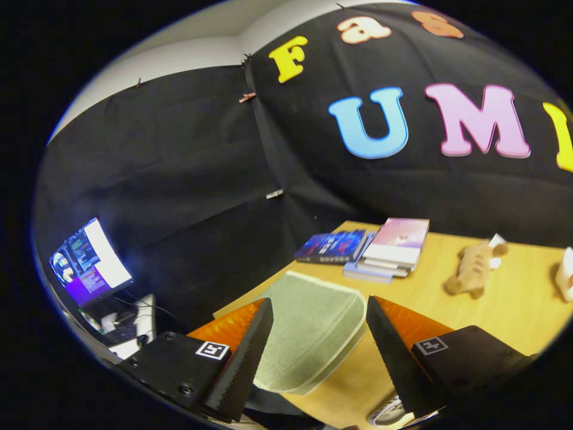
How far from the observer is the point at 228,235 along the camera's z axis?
1.09 meters

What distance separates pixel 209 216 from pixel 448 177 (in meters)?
1.15

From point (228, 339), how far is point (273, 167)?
125.6cm

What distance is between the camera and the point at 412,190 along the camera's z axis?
68.9cm

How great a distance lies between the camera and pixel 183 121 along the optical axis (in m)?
0.92

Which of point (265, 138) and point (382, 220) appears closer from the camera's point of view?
point (382, 220)

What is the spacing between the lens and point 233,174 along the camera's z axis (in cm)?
112.1

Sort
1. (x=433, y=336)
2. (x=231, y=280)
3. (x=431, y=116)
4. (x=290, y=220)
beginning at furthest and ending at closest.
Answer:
1. (x=290, y=220)
2. (x=231, y=280)
3. (x=431, y=116)
4. (x=433, y=336)

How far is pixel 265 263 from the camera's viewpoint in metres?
1.22

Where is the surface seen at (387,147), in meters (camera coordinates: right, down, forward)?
(0.401, -0.325, 0.683)

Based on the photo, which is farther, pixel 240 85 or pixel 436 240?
pixel 240 85

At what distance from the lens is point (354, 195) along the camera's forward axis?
969mm

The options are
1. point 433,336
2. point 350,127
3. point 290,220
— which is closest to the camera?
point 433,336

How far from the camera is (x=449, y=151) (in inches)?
19.00

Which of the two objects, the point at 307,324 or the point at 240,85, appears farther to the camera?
the point at 240,85

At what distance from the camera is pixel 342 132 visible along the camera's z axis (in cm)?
82.1

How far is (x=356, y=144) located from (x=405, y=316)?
0.87 metres

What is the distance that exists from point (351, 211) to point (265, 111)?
952 mm

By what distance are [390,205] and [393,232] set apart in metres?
0.28

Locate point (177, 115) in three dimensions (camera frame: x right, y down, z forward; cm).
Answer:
(-68.6, -67.3, 88.9)

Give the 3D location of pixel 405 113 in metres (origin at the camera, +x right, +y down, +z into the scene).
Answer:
(0.423, -0.452, 0.544)

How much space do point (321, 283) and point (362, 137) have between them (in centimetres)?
71.9

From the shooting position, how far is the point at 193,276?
0.95 meters
